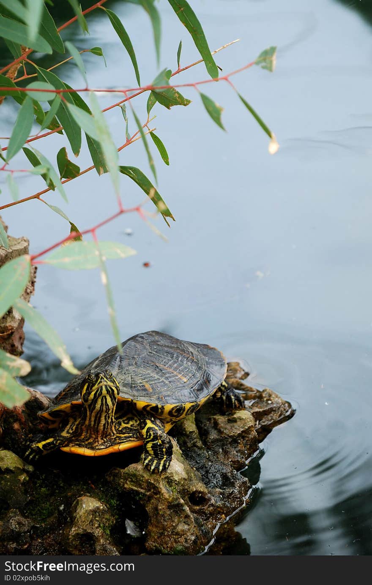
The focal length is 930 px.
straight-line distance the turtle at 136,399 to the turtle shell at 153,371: 0.055 meters
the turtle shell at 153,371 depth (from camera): 0.932 meters
